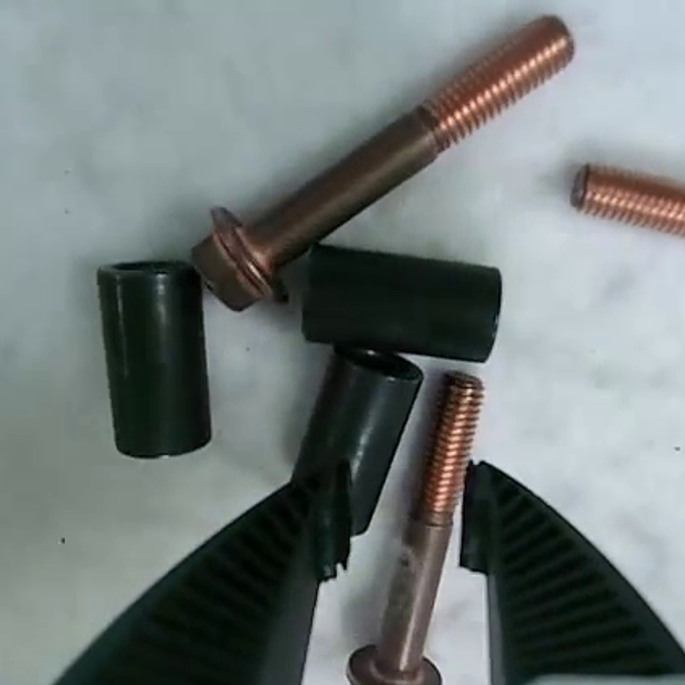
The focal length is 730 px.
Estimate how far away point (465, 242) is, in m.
0.149
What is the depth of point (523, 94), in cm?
13.6
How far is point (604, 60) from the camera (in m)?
0.138
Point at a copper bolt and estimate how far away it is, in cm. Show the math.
Position in the image: (242, 258)
Endpoints: (204, 276), (565, 64)
Span in the image = √((565 - 204)² + (276 - 64)²) = 419 px
Actual span ≈ 7.7 cm
Depth = focal length · actual span / span in the image = 730 · 7.7 / 419 = 13.4 cm
